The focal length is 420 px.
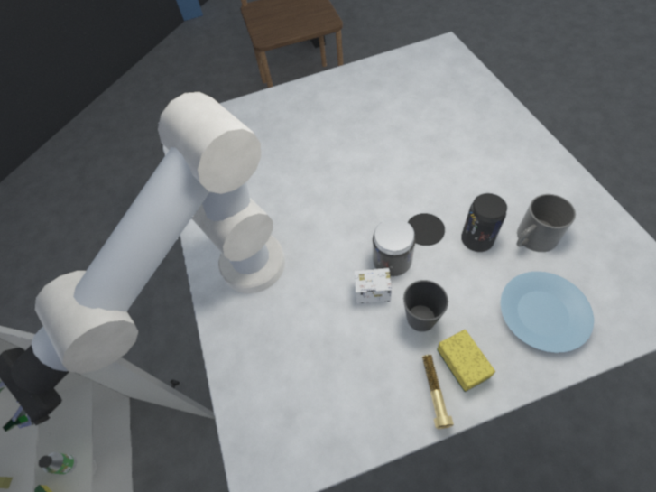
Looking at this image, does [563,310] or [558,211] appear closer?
[563,310]

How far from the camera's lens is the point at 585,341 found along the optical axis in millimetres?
749

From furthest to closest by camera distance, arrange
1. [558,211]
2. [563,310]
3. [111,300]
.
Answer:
[558,211], [563,310], [111,300]

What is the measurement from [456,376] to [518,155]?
22.75 inches

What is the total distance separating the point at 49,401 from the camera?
0.658 meters

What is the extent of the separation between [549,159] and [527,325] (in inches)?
17.47

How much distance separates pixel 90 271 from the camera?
0.615 metres

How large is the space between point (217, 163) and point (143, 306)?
140.4 cm

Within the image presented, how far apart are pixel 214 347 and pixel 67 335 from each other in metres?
0.292

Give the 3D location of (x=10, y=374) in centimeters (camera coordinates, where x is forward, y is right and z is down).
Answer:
(65.5, -49.8, 20.1)

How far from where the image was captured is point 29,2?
208.9 centimetres

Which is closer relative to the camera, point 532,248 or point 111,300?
point 111,300

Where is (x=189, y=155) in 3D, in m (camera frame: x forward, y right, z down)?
(0.581, -0.194, -0.126)

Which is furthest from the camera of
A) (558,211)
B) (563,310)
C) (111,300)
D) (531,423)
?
(531,423)

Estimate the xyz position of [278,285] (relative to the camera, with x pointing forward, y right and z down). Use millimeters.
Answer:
(890, -106, 84)

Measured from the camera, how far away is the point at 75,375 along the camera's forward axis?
51.34 inches

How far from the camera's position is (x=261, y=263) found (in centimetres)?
86.1

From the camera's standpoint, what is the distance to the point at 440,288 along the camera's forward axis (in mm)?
759

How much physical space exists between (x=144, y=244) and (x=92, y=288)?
10.0 centimetres

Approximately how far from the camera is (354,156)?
1067 millimetres

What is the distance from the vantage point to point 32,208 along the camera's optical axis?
7.044ft

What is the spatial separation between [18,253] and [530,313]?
222.8 cm
